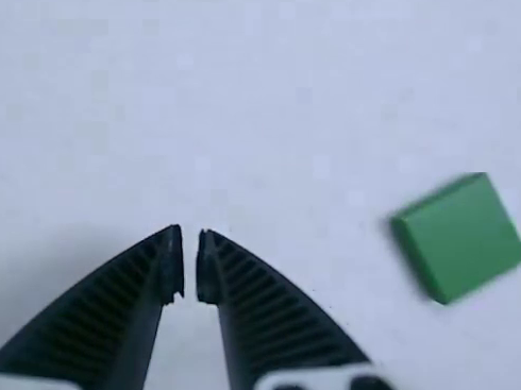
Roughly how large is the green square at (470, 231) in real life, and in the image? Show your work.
Real span: about 4.2 cm
Edges: (408, 265), (506, 212)
Span in the image = sqrt((506 - 408)^2 + (265 - 212)^2) = 111 px
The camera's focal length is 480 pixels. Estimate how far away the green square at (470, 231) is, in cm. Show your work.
Depth = focal length * real span / span in the image = 480 * 4.2 / 111 = 18.2 cm
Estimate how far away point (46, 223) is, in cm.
16.7
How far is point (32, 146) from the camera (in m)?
0.168
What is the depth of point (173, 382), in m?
0.172
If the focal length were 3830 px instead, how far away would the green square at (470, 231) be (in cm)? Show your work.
Depth = focal length * real span / span in the image = 3830 * 4.2 / 111 = 144.9 cm
